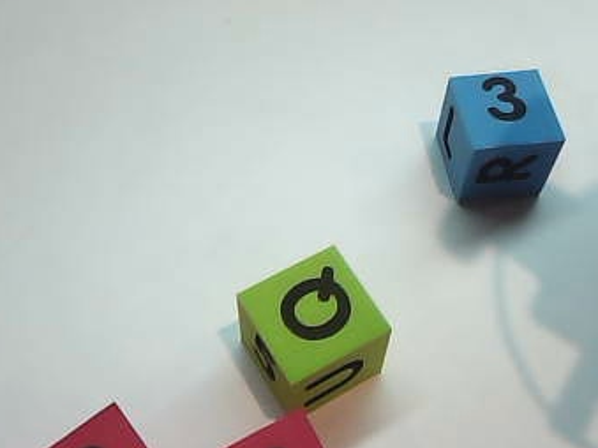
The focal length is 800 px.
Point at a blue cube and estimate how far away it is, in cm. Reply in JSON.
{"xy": [501, 136], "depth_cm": 41.3}
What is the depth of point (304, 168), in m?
0.459
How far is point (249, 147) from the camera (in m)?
0.465
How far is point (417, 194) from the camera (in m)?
0.452
